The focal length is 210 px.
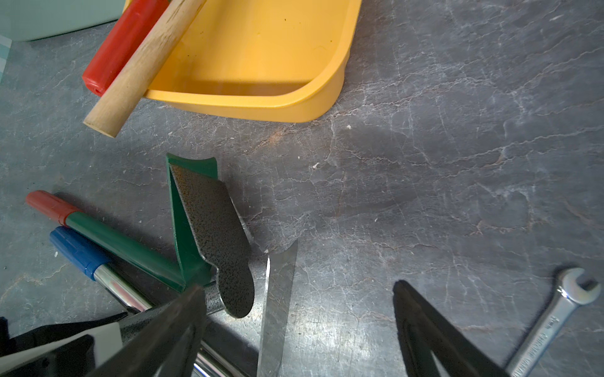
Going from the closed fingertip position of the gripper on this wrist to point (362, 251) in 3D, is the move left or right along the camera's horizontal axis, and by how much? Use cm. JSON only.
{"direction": "right", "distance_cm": 5.8}

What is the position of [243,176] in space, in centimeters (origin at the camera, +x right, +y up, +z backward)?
(-6.0, 0.6, -23.6)

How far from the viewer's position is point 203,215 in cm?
17.4

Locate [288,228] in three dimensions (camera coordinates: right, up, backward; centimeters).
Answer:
(-0.8, -4.3, -21.2)

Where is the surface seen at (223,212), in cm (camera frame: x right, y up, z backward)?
(-6.7, -2.6, -19.4)

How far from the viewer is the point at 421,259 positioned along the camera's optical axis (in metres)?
0.174

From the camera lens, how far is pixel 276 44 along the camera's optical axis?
9.56 inches

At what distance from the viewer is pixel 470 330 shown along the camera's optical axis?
158 millimetres

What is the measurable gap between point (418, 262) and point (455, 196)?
0.193ft

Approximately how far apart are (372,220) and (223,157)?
17.5 centimetres

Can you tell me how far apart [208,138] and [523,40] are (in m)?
0.313

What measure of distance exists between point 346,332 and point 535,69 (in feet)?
0.833

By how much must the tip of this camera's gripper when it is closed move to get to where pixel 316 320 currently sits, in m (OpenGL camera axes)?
(0.017, -0.066, -0.096)

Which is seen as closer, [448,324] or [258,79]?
[448,324]

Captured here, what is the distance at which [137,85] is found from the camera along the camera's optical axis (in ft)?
0.609

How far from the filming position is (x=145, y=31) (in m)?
0.206

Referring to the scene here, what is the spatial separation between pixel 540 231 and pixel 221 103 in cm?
25.6

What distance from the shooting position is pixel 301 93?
149mm

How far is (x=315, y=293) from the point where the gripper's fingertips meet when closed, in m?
0.111

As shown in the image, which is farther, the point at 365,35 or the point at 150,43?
the point at 365,35

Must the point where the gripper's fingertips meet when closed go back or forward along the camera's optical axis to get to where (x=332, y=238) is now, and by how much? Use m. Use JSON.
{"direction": "forward", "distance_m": 0.102}

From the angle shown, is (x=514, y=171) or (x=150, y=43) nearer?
(x=514, y=171)

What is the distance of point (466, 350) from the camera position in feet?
0.198

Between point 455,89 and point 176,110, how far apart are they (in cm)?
31.5

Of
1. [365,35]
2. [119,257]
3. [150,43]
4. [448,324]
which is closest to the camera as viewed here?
[448,324]

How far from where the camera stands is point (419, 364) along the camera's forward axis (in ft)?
0.260

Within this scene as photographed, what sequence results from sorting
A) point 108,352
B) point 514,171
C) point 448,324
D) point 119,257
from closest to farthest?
point 448,324, point 108,352, point 514,171, point 119,257
